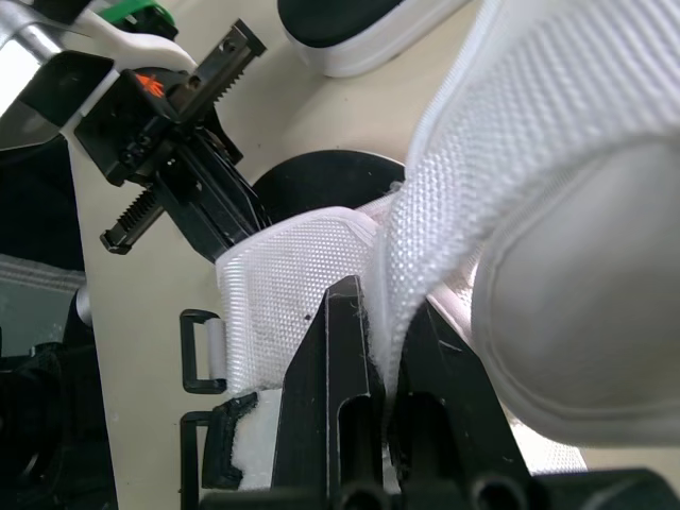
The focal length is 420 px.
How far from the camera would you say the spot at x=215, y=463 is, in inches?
about 4.4 inches
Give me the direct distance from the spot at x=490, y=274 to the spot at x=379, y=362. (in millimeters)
about 53 millimeters
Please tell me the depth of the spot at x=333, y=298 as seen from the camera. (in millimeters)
about 88 millimeters
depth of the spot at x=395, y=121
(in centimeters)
about 19.4 centimeters
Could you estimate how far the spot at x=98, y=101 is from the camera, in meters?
about 0.152 meters
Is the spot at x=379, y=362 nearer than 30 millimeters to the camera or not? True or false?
false
